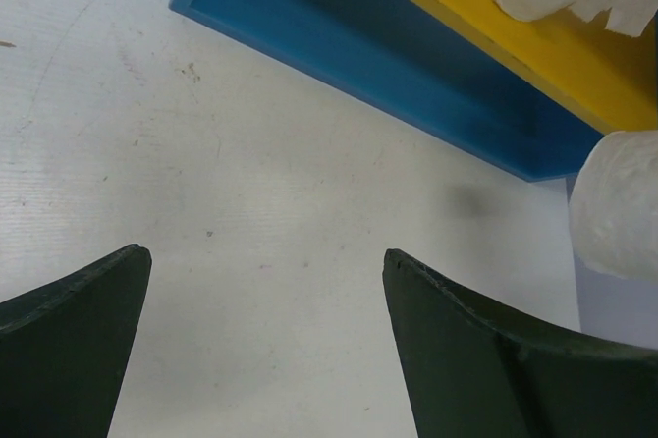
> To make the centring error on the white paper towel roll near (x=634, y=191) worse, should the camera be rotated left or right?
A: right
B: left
B
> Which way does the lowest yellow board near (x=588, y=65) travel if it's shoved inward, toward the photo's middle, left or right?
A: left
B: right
A
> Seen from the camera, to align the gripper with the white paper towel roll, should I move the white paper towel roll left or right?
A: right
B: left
B
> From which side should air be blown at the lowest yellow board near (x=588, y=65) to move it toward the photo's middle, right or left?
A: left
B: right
B
